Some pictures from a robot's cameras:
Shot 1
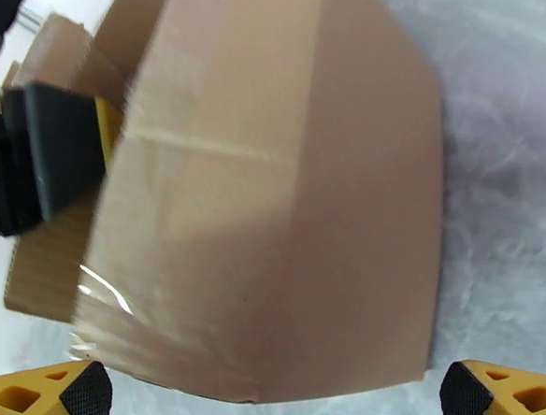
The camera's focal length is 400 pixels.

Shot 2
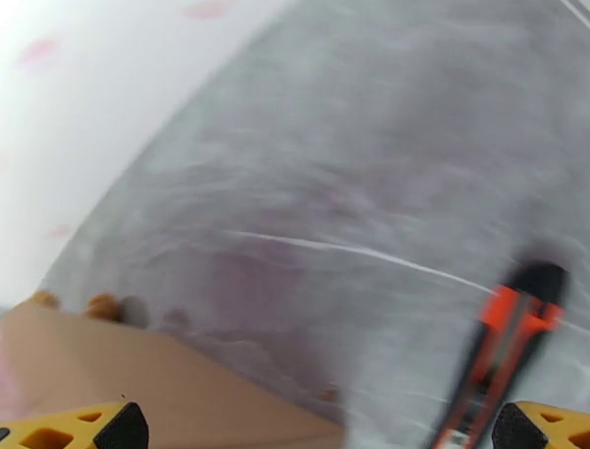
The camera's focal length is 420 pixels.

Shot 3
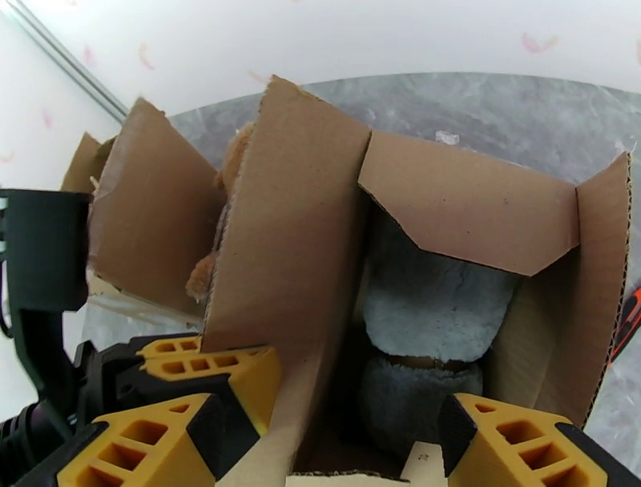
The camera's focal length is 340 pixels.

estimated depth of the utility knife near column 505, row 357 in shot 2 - 19.5 centimetres
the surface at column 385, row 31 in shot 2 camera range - 31.8 centimetres
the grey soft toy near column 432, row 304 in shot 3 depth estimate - 20.4 centimetres
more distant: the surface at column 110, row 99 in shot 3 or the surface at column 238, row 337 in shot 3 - the surface at column 110, row 99 in shot 3
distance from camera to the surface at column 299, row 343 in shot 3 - 16.7 centimetres
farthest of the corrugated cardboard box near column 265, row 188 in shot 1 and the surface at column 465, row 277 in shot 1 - the surface at column 465, row 277 in shot 1
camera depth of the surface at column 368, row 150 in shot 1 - 18.9 centimetres
